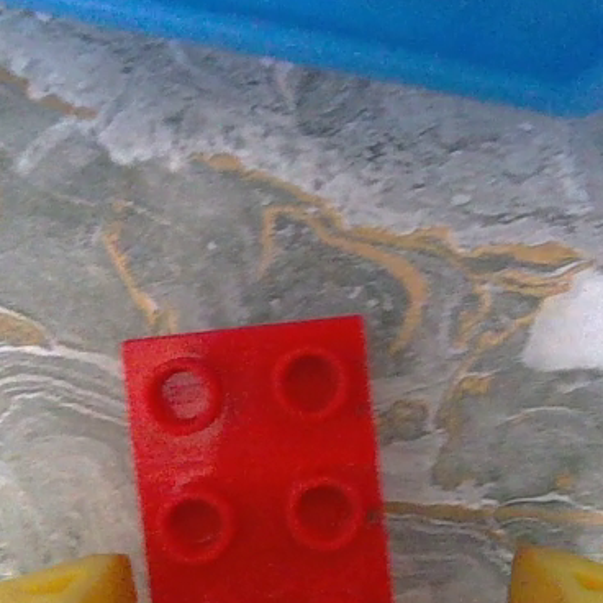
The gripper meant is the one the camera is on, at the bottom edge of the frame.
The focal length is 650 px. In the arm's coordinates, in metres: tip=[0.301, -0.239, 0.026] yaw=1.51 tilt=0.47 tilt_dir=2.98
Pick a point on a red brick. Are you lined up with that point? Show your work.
Red brick: pixel (261, 526)
Going straight down, the gripper lands at: (318, 588)
Error right in the picture: about -0.008 m
Error up in the picture: about 0.013 m
Picture right, in the arm's axes = (cos(yaw), sin(yaw)) = (cos(1.51), sin(1.51)) = (0.061, 0.998)
Picture up, in the arm's axes = (-sin(yaw), cos(yaw)) = (-0.998, 0.061)
Move = error right * picture right + error up * picture up = -0.008 * (0.061, 0.998) + 0.013 * (-0.998, 0.061) = (-0.013, -0.007) m
New position = tip + move = (0.301, -0.239) + (-0.013, -0.007) = (0.288, -0.246) m
Distance to move = sqrt((-0.013)^2 + (-0.007)^2) = 0.015 m
Lined up (within 0.02 m)? 0.015 < 0.02, so yes
